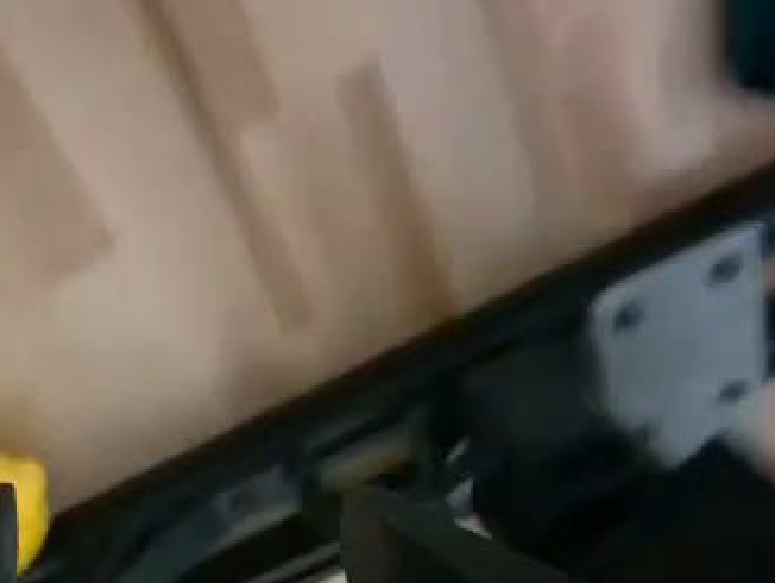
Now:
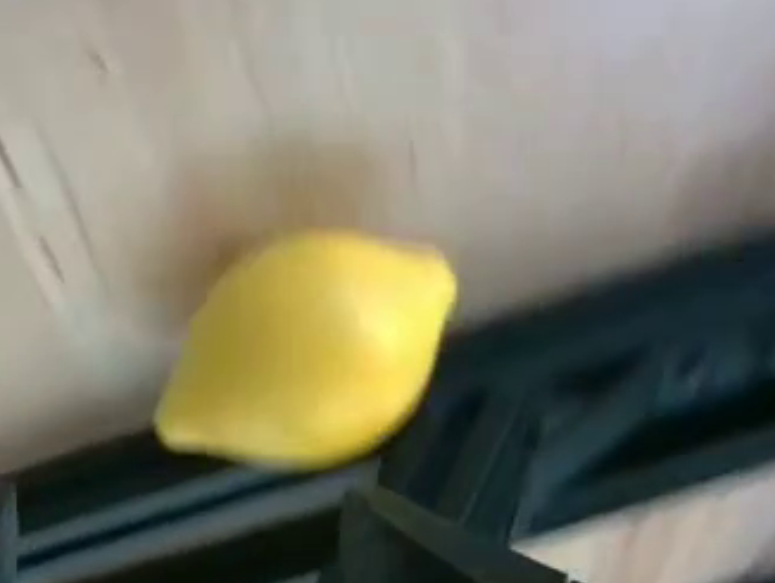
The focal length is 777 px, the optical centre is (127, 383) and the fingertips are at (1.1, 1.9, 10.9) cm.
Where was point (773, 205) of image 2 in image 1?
[293, 386]
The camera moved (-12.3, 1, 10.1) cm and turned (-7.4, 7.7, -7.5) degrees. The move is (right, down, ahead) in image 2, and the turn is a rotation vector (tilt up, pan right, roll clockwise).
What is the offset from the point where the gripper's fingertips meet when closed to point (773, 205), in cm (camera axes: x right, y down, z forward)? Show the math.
Match in image 1: (293, 386)
Lens distortion: small
Corrected for the turn = (293, 386) rotated by (7.4, -7.7, 7.5) degrees = (192, 301)
Parallax in x = 192 - 773 = -581 px
Pixels from centre = 192 - 127 = 65 px
Depth = (focal length * move right - pixels from centre * move ahead) / parallax = (777 * (-12.3) - 65 * 10.1) / (-581) = (-9557.1 - 656.5) / (-581) = -10213.6 / (-581) = 17.6 cm
Right of the camera: about 14.9 cm
Down from the camera: about -4.1 cm
Offset = (right, down, depth) - fingertips = (14.9, -4.1, 17.6) - (1.1, 1.9, 10.9) = (13.8, -6.0, 6.7) cm
If I closed now, would that point be between the fingertips? no
